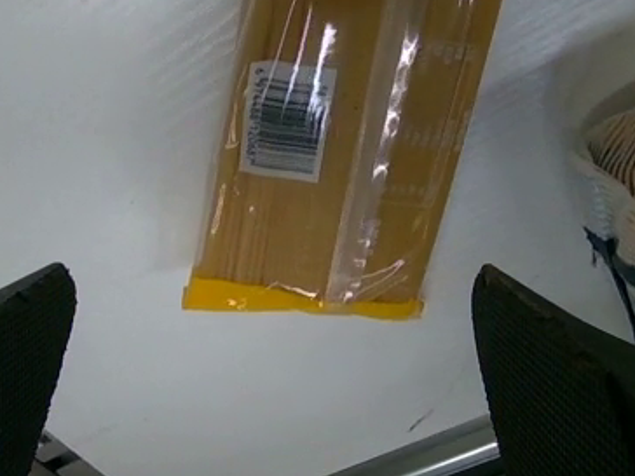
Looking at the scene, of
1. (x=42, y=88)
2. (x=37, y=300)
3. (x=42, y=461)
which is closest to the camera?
(x=37, y=300)

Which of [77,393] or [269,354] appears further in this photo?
[77,393]

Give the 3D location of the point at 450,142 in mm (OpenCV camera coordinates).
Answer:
(39, -28, 199)

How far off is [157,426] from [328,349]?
9.7cm

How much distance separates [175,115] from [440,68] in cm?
9.4

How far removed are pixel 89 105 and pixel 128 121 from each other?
0.046 feet

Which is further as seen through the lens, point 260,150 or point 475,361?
point 475,361

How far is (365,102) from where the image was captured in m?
0.191

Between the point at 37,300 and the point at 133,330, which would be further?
the point at 133,330

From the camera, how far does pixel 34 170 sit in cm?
24.7

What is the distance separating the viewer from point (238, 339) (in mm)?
290

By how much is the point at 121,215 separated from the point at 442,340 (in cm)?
13.7

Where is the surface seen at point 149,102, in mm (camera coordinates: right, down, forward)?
(-57, -46, 229)

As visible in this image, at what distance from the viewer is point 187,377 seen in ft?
1.002

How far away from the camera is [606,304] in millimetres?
267

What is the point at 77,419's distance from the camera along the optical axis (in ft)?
1.072

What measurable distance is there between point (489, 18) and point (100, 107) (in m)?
0.132

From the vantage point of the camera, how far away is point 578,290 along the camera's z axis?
0.866 ft

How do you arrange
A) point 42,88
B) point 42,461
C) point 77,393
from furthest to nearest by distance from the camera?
point 42,461 → point 77,393 → point 42,88

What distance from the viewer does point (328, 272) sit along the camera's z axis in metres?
0.229

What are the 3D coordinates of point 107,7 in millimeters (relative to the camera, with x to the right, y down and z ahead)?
(-67, -73, 210)

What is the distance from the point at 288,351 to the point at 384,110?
0.134 meters

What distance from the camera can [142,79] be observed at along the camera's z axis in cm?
22.4
